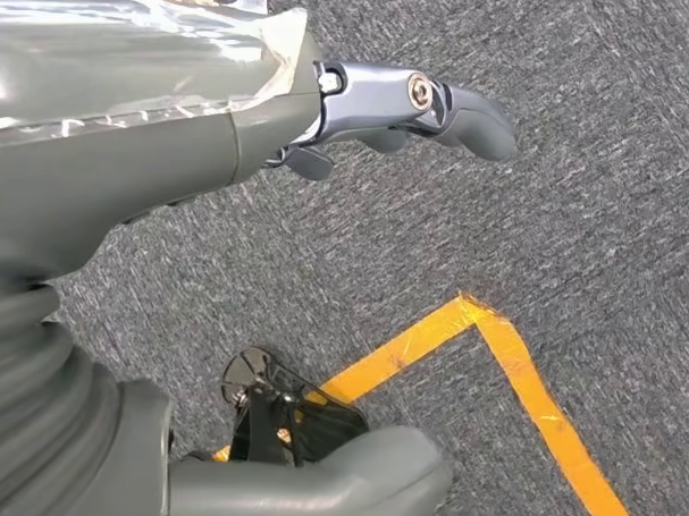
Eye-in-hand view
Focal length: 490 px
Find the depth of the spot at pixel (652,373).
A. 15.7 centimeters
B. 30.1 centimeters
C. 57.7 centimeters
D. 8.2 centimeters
C
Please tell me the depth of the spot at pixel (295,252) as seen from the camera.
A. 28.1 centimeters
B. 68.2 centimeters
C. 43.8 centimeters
B
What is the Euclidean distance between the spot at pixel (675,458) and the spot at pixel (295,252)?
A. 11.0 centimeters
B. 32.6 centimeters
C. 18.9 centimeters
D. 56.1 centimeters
D
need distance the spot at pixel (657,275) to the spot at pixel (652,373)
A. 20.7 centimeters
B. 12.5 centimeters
B
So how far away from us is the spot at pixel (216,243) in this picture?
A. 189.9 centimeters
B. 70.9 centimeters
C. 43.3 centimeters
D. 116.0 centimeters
B
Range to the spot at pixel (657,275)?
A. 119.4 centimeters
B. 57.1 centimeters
B
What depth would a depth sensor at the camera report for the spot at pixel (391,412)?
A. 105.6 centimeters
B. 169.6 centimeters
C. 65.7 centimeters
C
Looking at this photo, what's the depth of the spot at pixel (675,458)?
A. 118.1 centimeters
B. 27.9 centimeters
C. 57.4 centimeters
C
